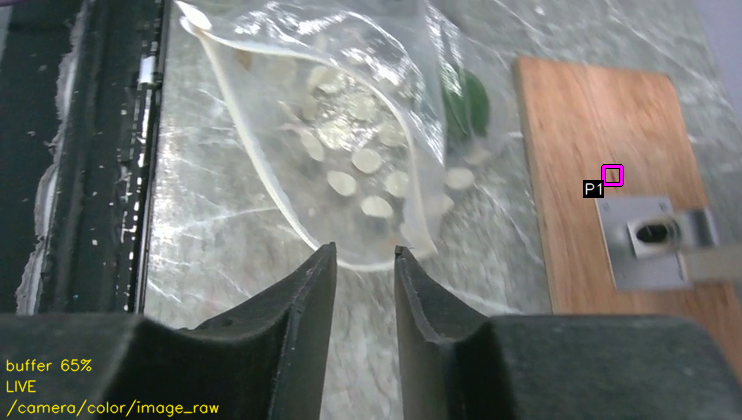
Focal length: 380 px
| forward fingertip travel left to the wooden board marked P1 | 21.7 cm |
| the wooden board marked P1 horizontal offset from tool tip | 26.6 cm right |
